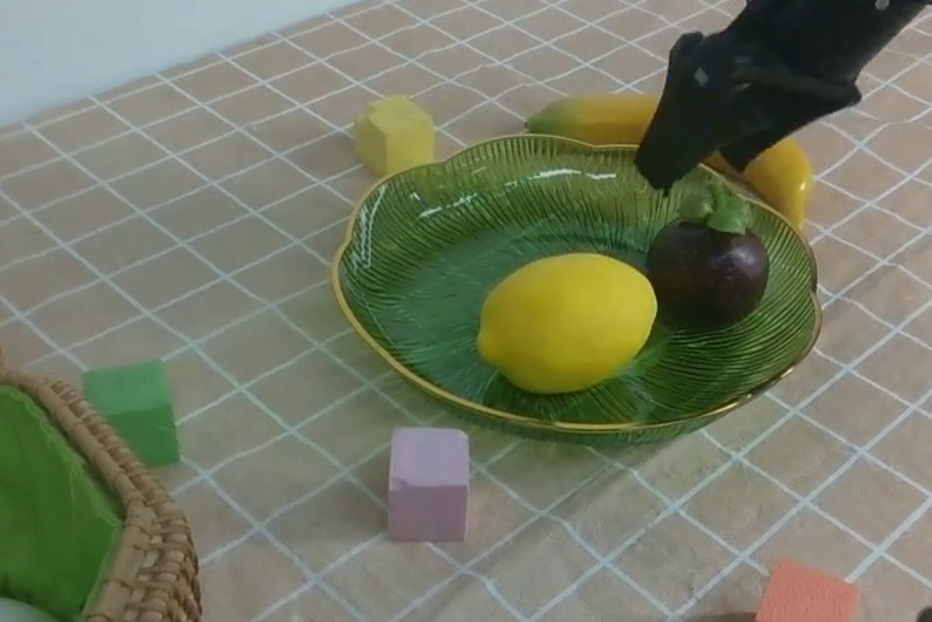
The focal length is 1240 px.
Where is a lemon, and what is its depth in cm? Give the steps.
Location: (567, 315)
Opposite edges: (477, 341), (656, 305)
Size in the image = sqrt((656 - 477)**2 + (341 - 305)**2) = 183 px
Physical size ~ 8.8 cm
Depth = focal length * physical size / size in the image = 1240 * 8.8 / 183 = 59.6 cm
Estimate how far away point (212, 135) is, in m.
0.80
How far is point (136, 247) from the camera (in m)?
0.71
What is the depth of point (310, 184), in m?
0.77
